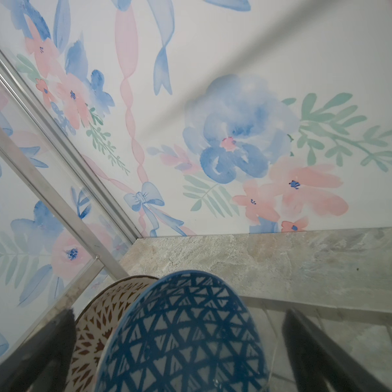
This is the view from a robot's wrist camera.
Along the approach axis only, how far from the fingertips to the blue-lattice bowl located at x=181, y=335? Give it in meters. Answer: Roughly 0.041 meters.
